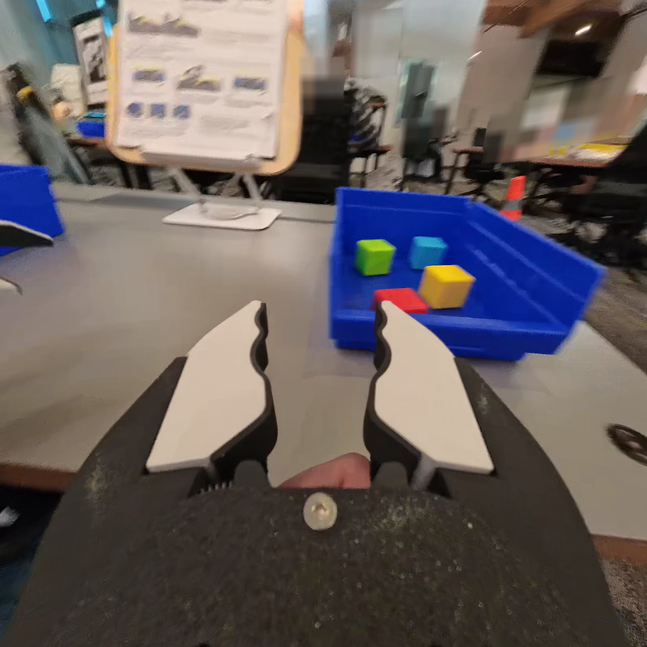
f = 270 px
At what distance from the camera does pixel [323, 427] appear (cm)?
20.1cm

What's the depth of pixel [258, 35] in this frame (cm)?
46.3cm

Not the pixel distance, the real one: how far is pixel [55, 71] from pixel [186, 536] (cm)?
432.2cm

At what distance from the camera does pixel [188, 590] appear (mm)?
40mm

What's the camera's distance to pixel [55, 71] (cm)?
257.9cm

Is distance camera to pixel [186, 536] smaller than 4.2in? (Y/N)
Y

